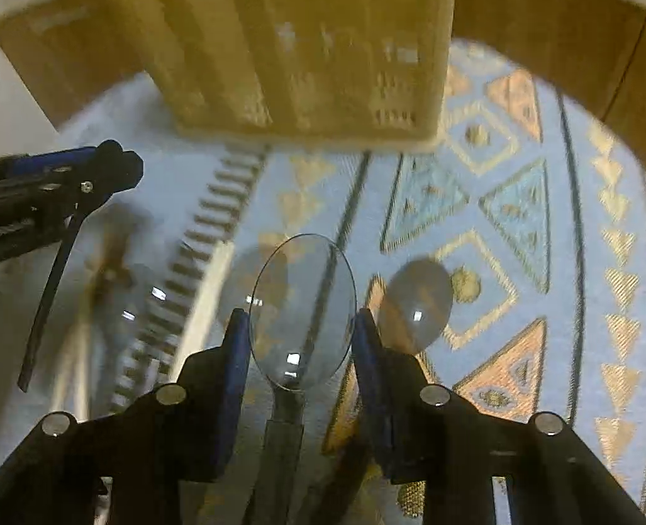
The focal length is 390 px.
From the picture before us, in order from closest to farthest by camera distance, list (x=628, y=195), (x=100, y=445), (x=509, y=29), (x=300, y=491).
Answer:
(x=100, y=445) < (x=300, y=491) < (x=628, y=195) < (x=509, y=29)

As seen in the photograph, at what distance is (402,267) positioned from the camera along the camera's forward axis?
0.189 m

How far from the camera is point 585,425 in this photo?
140mm

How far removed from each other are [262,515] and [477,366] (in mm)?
117

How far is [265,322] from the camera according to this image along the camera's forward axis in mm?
184

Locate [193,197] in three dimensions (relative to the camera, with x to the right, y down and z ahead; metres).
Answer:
(-0.079, -0.039, 0.226)

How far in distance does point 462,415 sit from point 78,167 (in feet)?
0.603

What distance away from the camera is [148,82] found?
296 millimetres

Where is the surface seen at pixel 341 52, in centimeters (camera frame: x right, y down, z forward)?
(1.0, -10.0, 16.6)

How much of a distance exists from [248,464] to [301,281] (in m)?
0.092

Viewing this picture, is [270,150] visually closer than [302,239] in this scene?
No

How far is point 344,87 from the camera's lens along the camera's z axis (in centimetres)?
18.7

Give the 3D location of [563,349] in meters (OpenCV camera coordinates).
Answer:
(0.117, 0.044, 0.159)

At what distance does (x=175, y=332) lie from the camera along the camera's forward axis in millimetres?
187

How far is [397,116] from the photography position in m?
0.201

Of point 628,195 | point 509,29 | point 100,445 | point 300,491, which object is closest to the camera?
point 100,445

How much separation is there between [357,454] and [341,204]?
0.128 meters

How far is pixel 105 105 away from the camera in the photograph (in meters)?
0.290

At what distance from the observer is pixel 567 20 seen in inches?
11.31

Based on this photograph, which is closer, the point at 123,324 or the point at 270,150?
the point at 123,324

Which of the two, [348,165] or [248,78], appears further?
[348,165]

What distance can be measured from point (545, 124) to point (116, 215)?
29.5 centimetres

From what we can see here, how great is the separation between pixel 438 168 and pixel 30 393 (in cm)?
28.1
